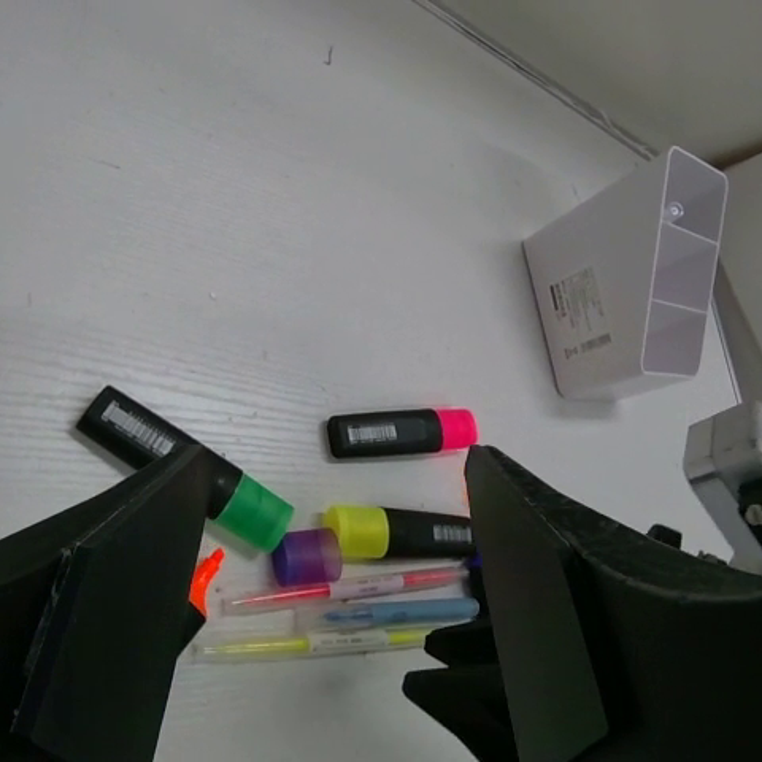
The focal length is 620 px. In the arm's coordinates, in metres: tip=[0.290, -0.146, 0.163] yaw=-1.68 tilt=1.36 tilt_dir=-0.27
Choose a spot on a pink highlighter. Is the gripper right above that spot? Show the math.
Pink highlighter: at (396, 432)
Where the gripper would land: (131, 548)
Offset right in the image ≈ 0.135 m
Offset up in the image ≈ 0.076 m
Image right, in the arm's axes = (cos(yaw), sin(yaw)) = (cos(-1.68), sin(-1.68)) = (-0.109, -0.994)
Image up, in the arm's axes = (-sin(yaw), cos(yaw)) = (0.994, -0.109)
Move = offset right * image right + offset up * image up = 0.135 * (-0.109, -0.994) + 0.076 * (0.994, -0.109) = (0.061, -0.142) m
Goal = tip + move = (0.290, -0.146) + (0.061, -0.142) = (0.351, -0.288) m
Distance to move = sqrt(0.061^2 + (-0.142)^2) = 0.155 m
Lined up (within 0.02 m)? 0.155 >= 0.02, so no
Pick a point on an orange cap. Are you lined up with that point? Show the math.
Orange cap: at (208, 567)
Where the gripper would land: (131, 548)
Offset right in the image ≈ 0.032 m
Offset up in the image ≈ -0.007 m
Image right, in the arm's axes = (cos(yaw), sin(yaw)) = (cos(-1.68), sin(-1.68)) = (-0.109, -0.994)
Image up, in the arm's axes = (-sin(yaw), cos(yaw)) = (0.994, -0.109)
Move = offset right * image right + offset up * image up = 0.032 * (-0.109, -0.994) + (-0.007) * (0.994, -0.109) = (-0.010, -0.031) m
Goal = tip + move = (0.290, -0.146) + (-0.010, -0.031) = (0.280, -0.177) m
Distance to move = sqrt((-0.010)^2 + (-0.031)^2) = 0.033 m
Lined up (within 0.02 m)? 0.033 >= 0.02, so no
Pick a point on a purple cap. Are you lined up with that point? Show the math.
Purple cap: at (308, 556)
Where the gripper would land: (131, 548)
Offset right in the image ≈ 0.080 m
Offset up in the image ≈ 0.003 m
Image right, in the arm's axes = (cos(yaw), sin(yaw)) = (cos(-1.68), sin(-1.68)) = (-0.109, -0.994)
Image up, in the arm's axes = (-sin(yaw), cos(yaw)) = (0.994, -0.109)
Move = offset right * image right + offset up * image up = 0.080 * (-0.109, -0.994) + 0.003 * (0.994, -0.109) = (-0.006, -0.080) m
Goal = tip + move = (0.290, -0.146) + (-0.006, -0.080) = (0.284, -0.226) m
Distance to move = sqrt((-0.006)^2 + (-0.080)^2) = 0.080 m
Lined up (within 0.02 m)? 0.080 >= 0.02, so no
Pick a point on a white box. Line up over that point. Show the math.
White box: at (621, 269)
Where the gripper would land: (131, 548)
Offset right in the image ≈ 0.291 m
Offset up in the image ≈ 0.214 m
Image right, in the arm's axes = (cos(yaw), sin(yaw)) = (cos(-1.68), sin(-1.68)) = (-0.109, -0.994)
Image up, in the arm's axes = (-sin(yaw), cos(yaw)) = (0.994, -0.109)
Move = offset right * image right + offset up * image up = 0.291 * (-0.109, -0.994) + 0.214 * (0.994, -0.109) = (0.181, -0.313) m
Goal = tip + move = (0.290, -0.146) + (0.181, -0.313) = (0.471, -0.459) m
Distance to move = sqrt(0.181^2 + (-0.313)^2) = 0.362 m
Lined up before the move (within 0.02 m)? 0.362 >= 0.02, so no
